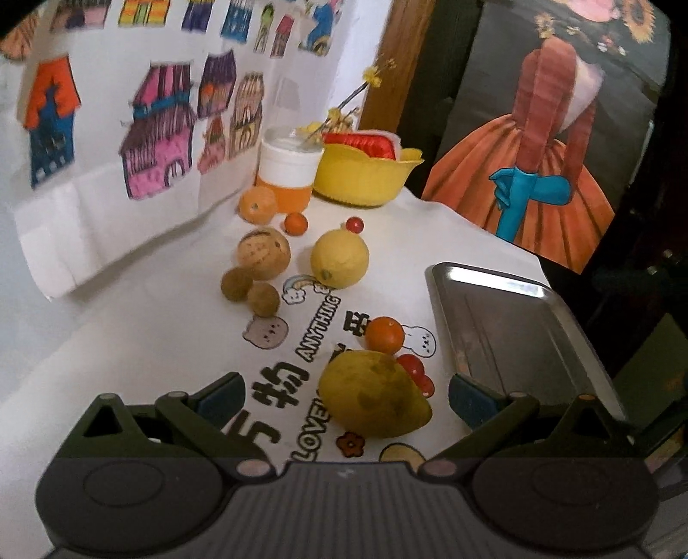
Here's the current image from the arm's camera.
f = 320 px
pixel (285, 407) camera range:
19.8 cm
camera proximity the cartoon-printed tablecloth at (151, 335) vs pixel (580, 491):
pixel (580, 491)
camera range to pixel (539, 376):
27.8 cm
depth offset pixel (441, 170) relative to pixel (175, 164):
55.8 cm
depth to pixel (386, 26):
44.1 cm
true distance the cartoon-printed tablecloth at (151, 335) to pixel (175, 164):
14.7 cm
pixel (103, 283) camera depth:
20.6 cm
